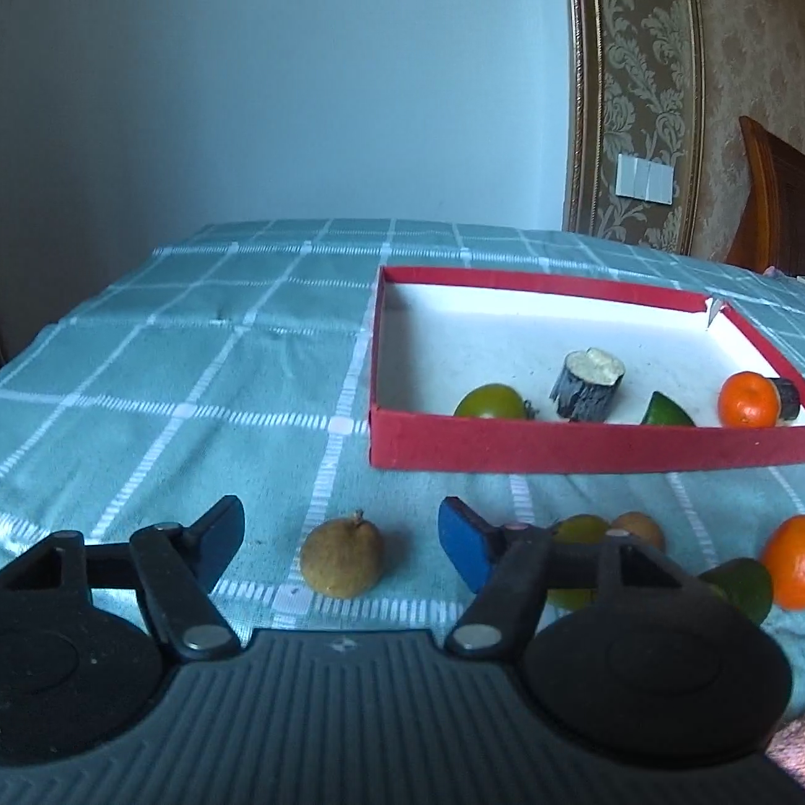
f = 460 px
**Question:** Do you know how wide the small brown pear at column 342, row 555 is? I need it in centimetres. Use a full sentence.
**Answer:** The width of the small brown pear at column 342, row 555 is 3.0 centimeters.

